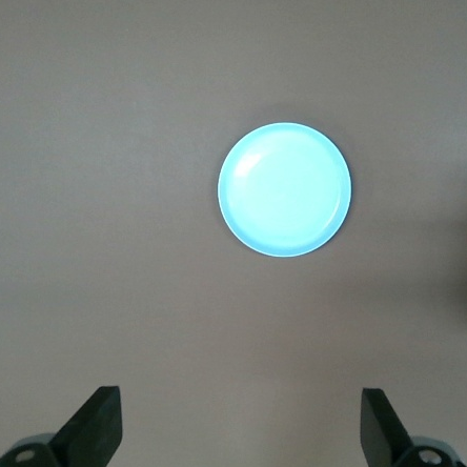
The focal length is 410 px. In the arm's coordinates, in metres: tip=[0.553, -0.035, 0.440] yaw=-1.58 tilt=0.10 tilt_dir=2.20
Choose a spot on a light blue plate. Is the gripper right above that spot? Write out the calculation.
Light blue plate: pixel (285, 184)
Going straight down, the gripper lands at: (282, 257)
Offset right in the picture ≈ 0.006 m
Offset up in the picture ≈ 0.103 m
Picture right, in the arm's axes = (cos(yaw), sin(yaw)) = (cos(-1.58), sin(-1.58)) = (-0.009, -1.000)
Picture up, in the arm's axes = (-sin(yaw), cos(yaw)) = (1.000, -0.009)
Move = offset right × picture right + offset up × picture up = 0.006 × (-0.009, -1.000) + 0.103 × (1.000, -0.009) = (0.103, -0.007) m
Target = tip + move = (0.553, -0.035) + (0.103, -0.007) = (0.656, -0.042) m
Distance to move = √(0.103² + (-0.007)²) = 0.103 m
Lined up (within 0.02 m)? 0.103 ≥ 0.02, so no
